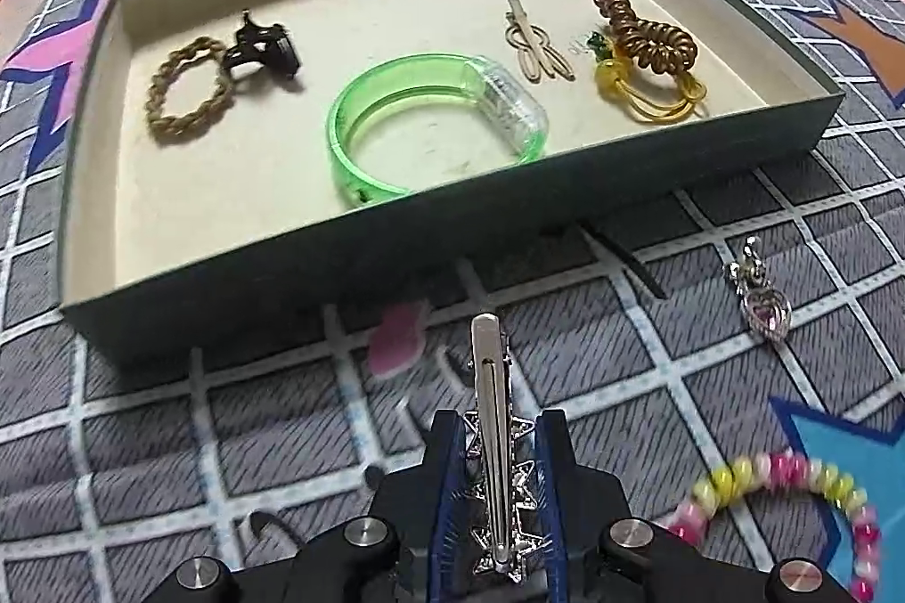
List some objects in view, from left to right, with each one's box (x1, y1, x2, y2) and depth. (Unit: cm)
- brown beaded bracelet: [145, 37, 234, 142], 18.3 cm
- black claw clip: [223, 11, 300, 81], 19.8 cm
- green plastic bracelet: [327, 53, 548, 206], 19.1 cm
- yellow hair tie: [591, 33, 706, 123], 20.9 cm

